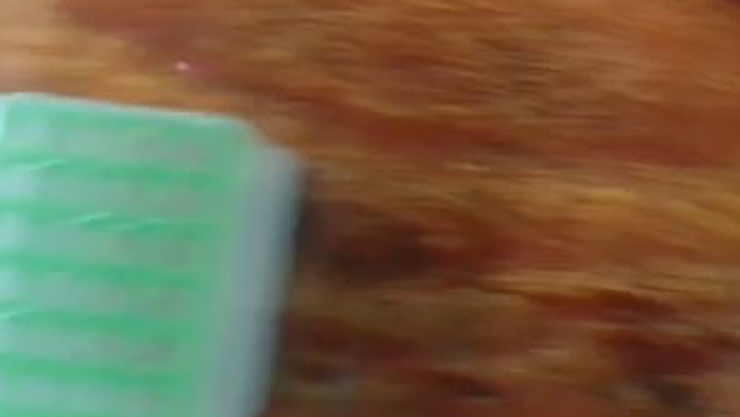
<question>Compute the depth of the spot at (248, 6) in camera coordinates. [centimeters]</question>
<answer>roughly 52.6 cm</answer>
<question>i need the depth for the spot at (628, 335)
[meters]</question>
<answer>roughly 0.507 m</answer>
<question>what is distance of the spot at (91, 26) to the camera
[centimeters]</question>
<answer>roughly 53.2 cm</answer>
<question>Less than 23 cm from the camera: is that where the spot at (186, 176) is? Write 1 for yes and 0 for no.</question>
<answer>0</answer>
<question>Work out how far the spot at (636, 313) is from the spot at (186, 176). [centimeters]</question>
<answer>roughly 22.6 cm</answer>
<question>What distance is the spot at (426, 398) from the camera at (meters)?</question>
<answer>roughly 0.515 m</answer>
